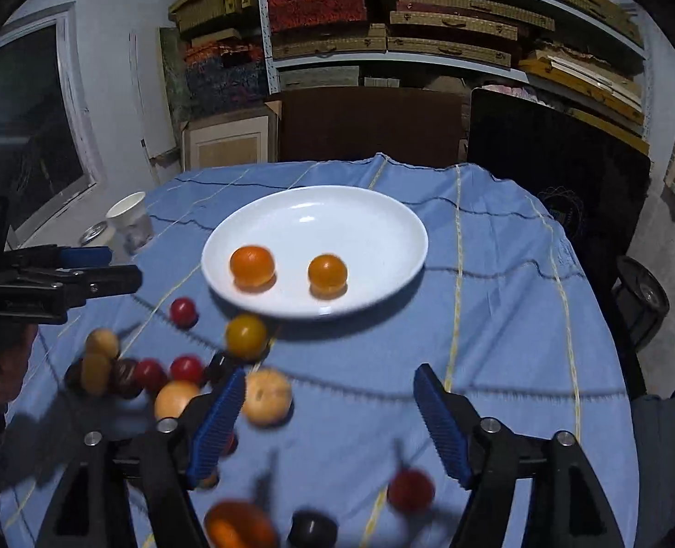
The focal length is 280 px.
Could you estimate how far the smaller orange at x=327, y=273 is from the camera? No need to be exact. 26cm.
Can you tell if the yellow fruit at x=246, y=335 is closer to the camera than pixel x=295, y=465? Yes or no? No.
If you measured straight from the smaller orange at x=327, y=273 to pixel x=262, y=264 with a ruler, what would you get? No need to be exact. 6cm.
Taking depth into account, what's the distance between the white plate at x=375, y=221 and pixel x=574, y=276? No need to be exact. 28cm.
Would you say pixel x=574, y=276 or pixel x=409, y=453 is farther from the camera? Pixel x=574, y=276.
